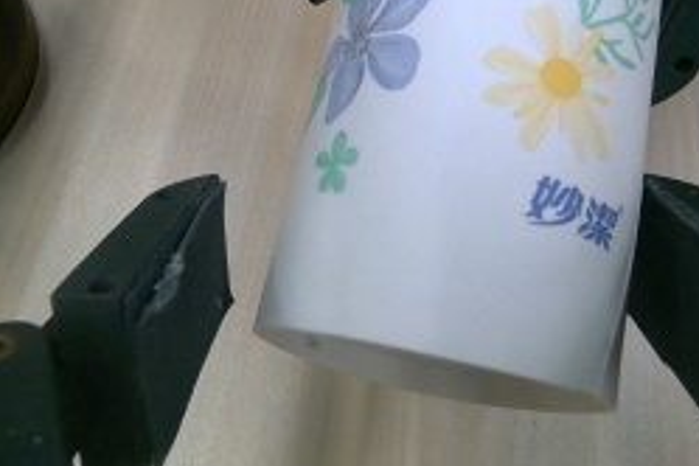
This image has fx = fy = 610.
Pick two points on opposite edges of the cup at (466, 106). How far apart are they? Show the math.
Real span: about 4.7 cm
Edges: (318, 87), (647, 130)
Apparent span = sqrt((647 - 318)^2 + (130 - 87)^2) = 332 px
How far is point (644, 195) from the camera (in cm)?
8.2
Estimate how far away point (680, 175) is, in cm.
18.9
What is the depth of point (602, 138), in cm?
8.0
